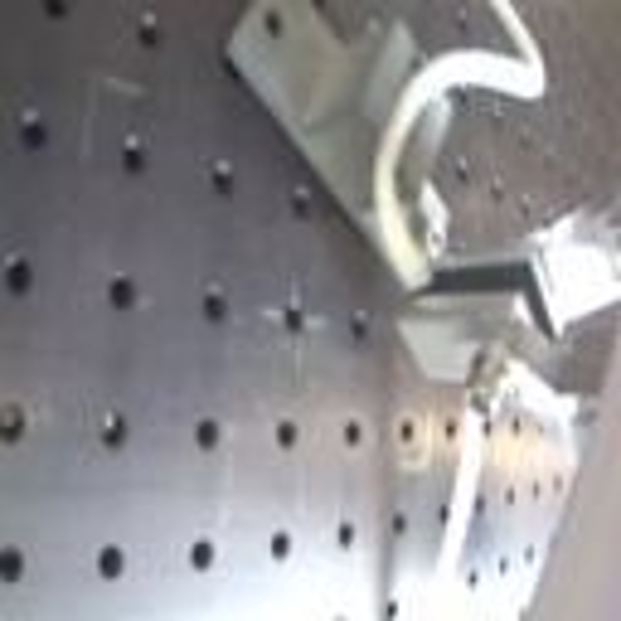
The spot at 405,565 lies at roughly 17.3 cm from the camera.
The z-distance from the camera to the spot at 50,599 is 10.2 cm.
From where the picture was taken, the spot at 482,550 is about 20.4 cm away.
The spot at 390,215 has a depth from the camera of 13.5 cm.
